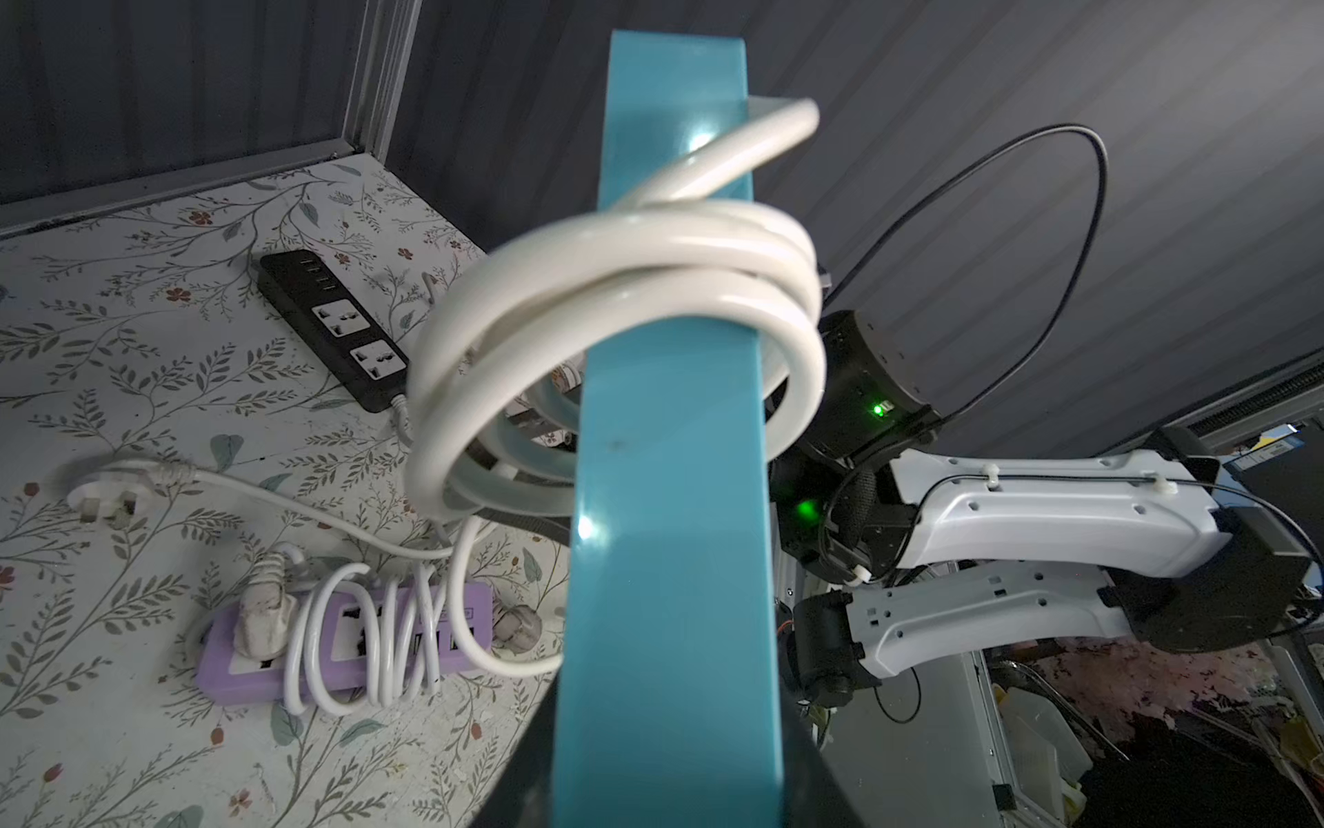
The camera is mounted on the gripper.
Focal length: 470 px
Operator: Would the purple power strip at [236, 679] need a longer hook than the black power strip at [301, 286] to pull it in to the camera?
Robot: no
Operator: To reach the white plug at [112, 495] from the image centre, should the gripper move away from or towards the image's left edge?
Robot: towards
